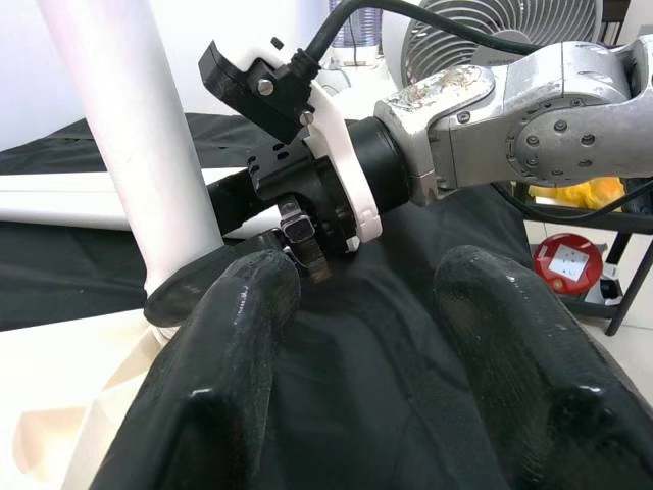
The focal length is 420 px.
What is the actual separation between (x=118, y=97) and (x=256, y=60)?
62 mm

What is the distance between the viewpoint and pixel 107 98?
0.166 m

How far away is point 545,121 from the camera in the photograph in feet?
0.602

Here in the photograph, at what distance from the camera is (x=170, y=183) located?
181mm

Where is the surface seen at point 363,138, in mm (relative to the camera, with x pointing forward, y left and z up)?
(203, -18, 51)

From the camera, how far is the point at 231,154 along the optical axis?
0.468 meters

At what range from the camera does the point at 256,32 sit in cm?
14.6

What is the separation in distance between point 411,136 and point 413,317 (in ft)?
0.349

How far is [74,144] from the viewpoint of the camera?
1.614 feet

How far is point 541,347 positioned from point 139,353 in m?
0.172

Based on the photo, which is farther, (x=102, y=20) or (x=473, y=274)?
(x=102, y=20)

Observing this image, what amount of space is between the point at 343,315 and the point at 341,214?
7.9 centimetres

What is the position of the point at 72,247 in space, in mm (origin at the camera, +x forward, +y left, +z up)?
(315, 195, -4)

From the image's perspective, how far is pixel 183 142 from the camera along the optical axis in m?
0.183

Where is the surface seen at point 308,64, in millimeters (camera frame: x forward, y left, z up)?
(150, 7, 65)

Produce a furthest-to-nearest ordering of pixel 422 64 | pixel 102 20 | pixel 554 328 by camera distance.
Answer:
pixel 422 64 > pixel 102 20 > pixel 554 328

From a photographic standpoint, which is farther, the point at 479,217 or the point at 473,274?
the point at 479,217

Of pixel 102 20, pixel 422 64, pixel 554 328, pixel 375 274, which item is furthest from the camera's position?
pixel 422 64

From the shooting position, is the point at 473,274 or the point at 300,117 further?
the point at 300,117

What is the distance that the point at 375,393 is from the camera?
0.675ft

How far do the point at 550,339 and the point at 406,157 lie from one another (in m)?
0.151

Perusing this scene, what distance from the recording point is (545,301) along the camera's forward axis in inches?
2.72

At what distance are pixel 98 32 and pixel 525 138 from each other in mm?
184
